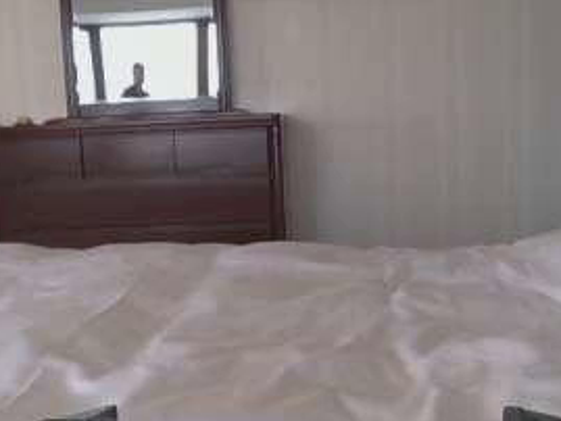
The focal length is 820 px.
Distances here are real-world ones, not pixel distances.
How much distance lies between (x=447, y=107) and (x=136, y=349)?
2794 mm

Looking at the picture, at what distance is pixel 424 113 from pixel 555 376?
2871mm

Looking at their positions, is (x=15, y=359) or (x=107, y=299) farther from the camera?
(x=107, y=299)

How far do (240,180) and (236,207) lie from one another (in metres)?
0.103

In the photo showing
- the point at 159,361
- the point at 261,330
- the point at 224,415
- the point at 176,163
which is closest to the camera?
the point at 224,415

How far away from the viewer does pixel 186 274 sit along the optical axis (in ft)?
4.227

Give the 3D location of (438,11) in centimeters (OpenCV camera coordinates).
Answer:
(66.1, -83.1, 343.9)

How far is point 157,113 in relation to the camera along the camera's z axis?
10.334 ft

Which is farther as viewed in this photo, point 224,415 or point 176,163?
point 176,163

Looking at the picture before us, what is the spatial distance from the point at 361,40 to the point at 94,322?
2.687 metres

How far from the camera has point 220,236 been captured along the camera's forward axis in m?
3.099

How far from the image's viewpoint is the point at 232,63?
11.493 feet

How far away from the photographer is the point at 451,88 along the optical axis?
3.471 meters

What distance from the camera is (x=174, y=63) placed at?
348.1cm

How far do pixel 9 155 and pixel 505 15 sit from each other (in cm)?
208.4

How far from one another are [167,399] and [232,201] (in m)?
2.406

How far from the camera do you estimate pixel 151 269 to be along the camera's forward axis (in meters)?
1.311

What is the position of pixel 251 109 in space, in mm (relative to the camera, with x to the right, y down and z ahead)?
(-126, -433, 3523)

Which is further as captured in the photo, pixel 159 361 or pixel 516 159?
pixel 516 159

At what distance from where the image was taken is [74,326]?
95.2 cm

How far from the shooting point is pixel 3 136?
310.1cm

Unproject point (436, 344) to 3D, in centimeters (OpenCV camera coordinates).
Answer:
(16.6, 14.4, 86.7)

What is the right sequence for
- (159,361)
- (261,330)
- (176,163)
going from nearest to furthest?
1. (159,361)
2. (261,330)
3. (176,163)
